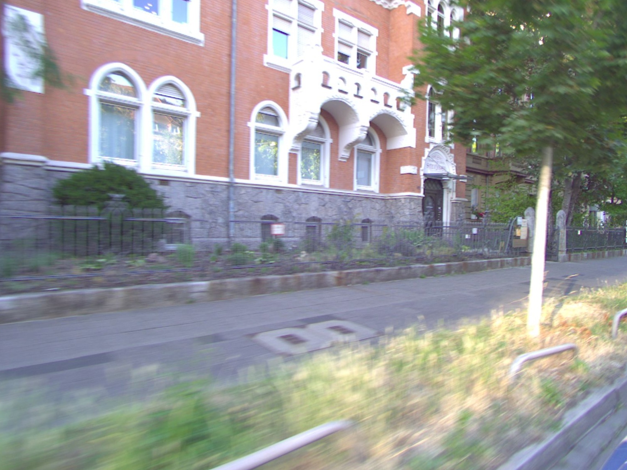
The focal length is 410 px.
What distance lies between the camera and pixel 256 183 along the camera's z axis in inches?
547

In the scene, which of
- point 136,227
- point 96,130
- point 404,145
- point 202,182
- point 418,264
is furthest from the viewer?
point 404,145

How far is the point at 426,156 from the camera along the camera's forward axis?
1773cm

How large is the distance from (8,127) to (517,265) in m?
14.3

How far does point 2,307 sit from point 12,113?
20.6ft

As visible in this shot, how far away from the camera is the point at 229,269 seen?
7962mm

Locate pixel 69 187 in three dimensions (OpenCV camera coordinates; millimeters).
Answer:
(-5220, -979, 8745)

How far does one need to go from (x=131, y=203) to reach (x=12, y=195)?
2804 mm

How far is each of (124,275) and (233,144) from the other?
7.83 m

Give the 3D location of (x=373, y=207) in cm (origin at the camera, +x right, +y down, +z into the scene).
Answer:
(257, -113, 1759)

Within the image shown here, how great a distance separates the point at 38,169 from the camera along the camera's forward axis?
9417mm

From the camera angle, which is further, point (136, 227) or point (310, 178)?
point (310, 178)

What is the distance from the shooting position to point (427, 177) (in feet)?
61.3

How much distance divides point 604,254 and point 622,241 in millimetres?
4422

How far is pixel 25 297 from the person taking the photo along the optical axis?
5006 mm

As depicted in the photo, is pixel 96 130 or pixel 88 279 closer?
pixel 88 279

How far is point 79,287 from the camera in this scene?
225 inches

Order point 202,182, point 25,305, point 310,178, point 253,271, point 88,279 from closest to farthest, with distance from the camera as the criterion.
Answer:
point 25,305, point 88,279, point 253,271, point 202,182, point 310,178

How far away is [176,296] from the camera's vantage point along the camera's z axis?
6.17 m

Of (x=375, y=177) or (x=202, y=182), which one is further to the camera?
(x=375, y=177)

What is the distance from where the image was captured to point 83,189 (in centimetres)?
880

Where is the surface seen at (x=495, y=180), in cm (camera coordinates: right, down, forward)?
(1056, -305, 2375)

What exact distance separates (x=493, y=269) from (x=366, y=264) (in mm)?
4645
